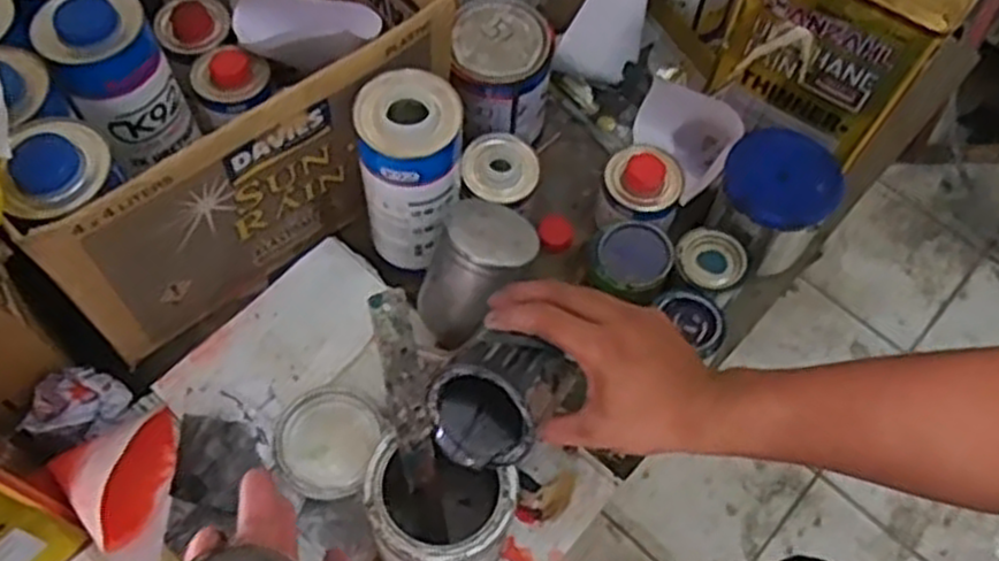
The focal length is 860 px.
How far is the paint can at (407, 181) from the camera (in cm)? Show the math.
Opposite edges: (407, 67), (407, 270)
Physical size ≈ 17.3 cm
Apparent size = 270 - 67 = 203 px
Depth = focal length · physical size / apparent size = 860 · 17.3 / 203 = 73.3 cm
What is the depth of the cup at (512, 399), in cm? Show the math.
Opposite edges: (535, 337), (451, 461)
Physical size ≈ 9.5 cm
Apparent size = √((535 - 451)² + (461 - 337)²) = 150 px
Depth = focal length · physical size / apparent size = 860 · 9.5 / 150 = 54.5 cm
